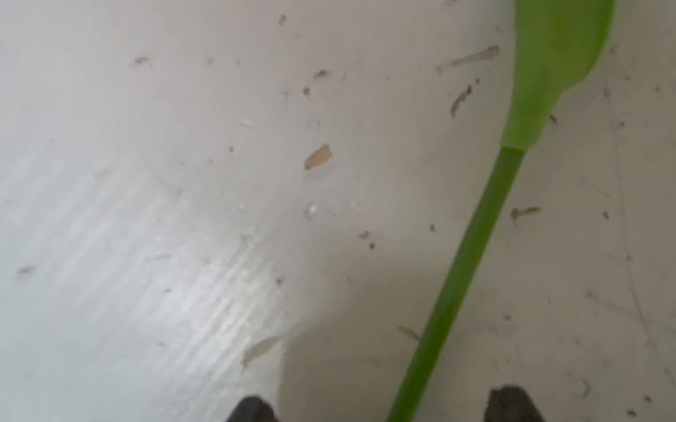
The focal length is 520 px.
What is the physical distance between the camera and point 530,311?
0.11 m

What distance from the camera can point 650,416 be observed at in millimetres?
111

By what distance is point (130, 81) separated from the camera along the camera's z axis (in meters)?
0.11

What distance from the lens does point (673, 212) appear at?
10.6cm

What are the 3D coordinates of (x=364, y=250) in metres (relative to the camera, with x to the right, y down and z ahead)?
(0.006, 0.007, 0.112)

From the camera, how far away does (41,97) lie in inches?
4.40

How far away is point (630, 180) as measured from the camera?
0.11m

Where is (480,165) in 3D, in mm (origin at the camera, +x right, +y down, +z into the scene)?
(31, -10, 108)

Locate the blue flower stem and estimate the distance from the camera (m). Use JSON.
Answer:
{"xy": [471, 241], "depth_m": 0.110}

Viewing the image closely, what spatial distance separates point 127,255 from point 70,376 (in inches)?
1.03

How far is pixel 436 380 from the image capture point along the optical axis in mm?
114

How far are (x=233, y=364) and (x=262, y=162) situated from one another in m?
0.04

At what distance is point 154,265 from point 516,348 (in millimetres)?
79

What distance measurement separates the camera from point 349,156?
0.11m

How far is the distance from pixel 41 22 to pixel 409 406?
10.9 centimetres
